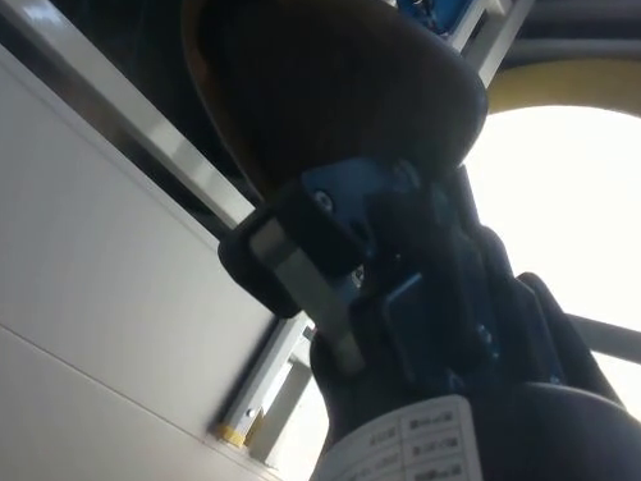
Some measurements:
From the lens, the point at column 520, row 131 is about 293 centimeters away.
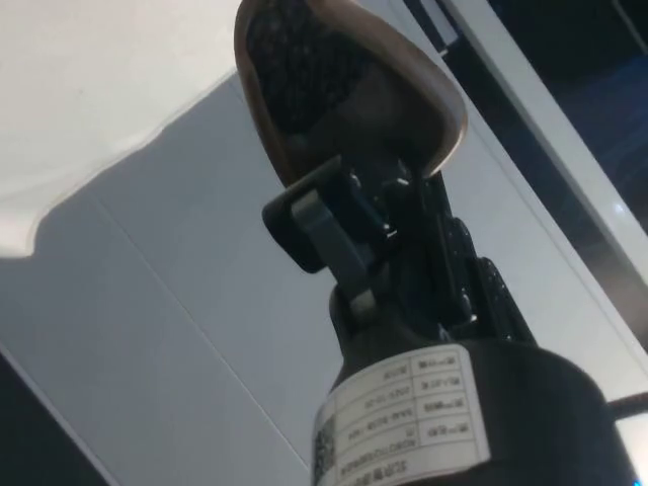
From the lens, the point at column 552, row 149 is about 164 centimeters away.
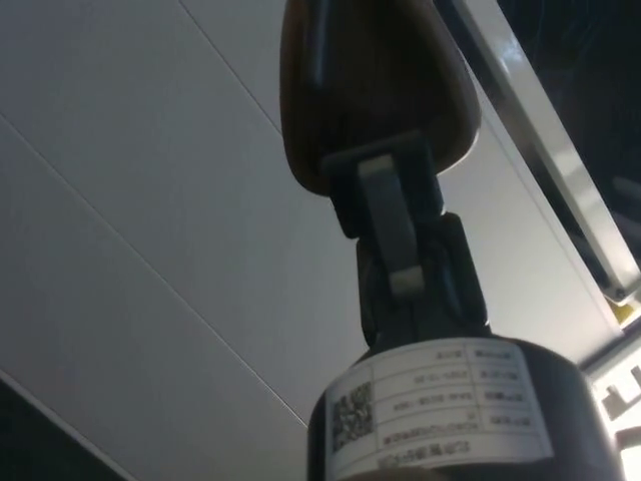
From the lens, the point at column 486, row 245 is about 143 centimeters away.
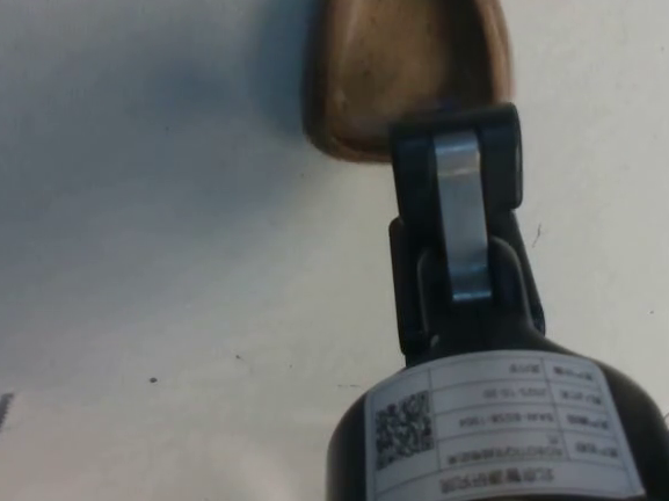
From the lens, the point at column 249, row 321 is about 34 centimeters away.
